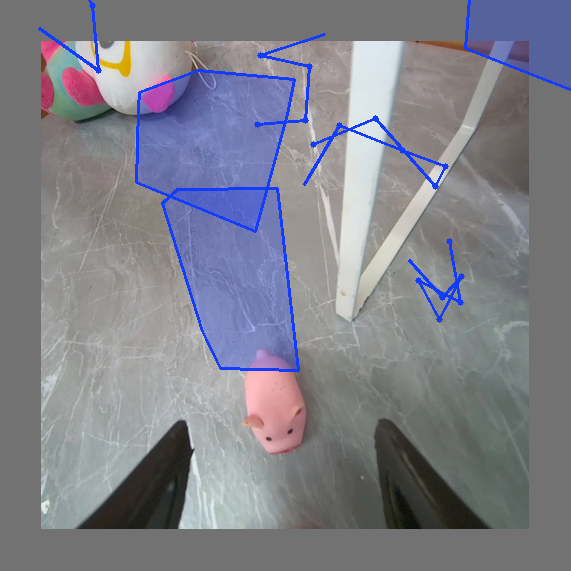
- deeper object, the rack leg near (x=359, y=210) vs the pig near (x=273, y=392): The pig
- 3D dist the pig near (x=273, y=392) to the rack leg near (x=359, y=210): 4 inches
